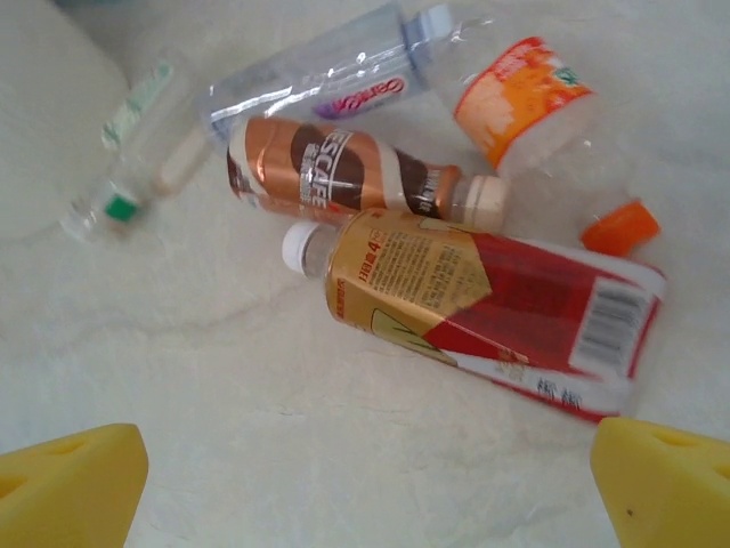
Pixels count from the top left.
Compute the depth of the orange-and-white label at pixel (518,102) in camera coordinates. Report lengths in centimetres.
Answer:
21.2 centimetres or so.
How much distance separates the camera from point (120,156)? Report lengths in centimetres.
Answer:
33.2 centimetres or so.
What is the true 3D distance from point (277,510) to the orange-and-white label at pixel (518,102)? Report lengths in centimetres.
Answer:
Somewhere around 25.1 centimetres.
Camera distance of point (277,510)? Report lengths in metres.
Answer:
That's 0.251 metres.
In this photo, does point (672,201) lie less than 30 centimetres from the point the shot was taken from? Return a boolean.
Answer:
true
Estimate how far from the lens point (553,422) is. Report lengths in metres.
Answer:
Roughly 0.212 metres from the viewpoint.
